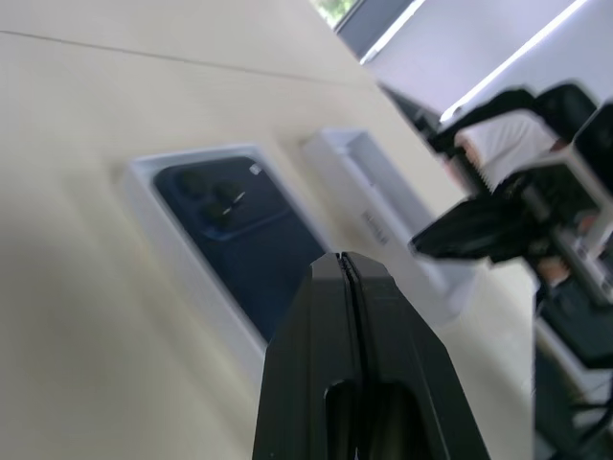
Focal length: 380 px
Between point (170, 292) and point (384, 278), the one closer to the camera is point (384, 278).
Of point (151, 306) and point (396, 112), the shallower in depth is point (151, 306).
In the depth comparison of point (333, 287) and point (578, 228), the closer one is point (333, 287).
